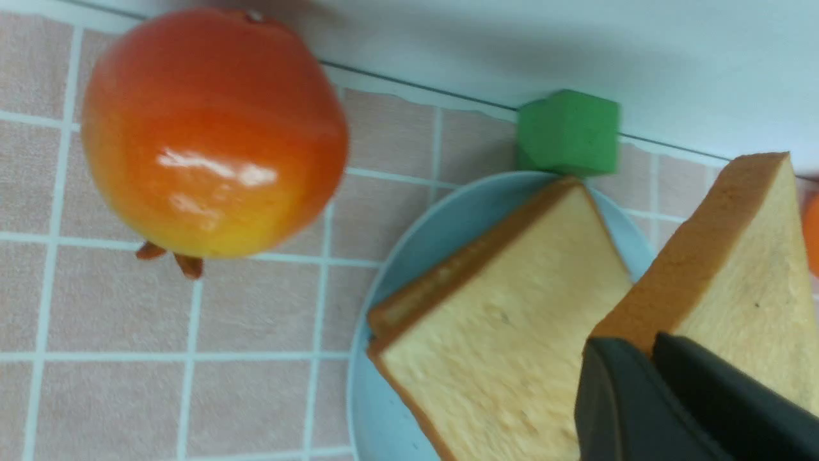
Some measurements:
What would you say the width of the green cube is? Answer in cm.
approx. 5.0 centimeters

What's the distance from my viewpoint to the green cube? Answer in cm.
approx. 26.3 centimeters

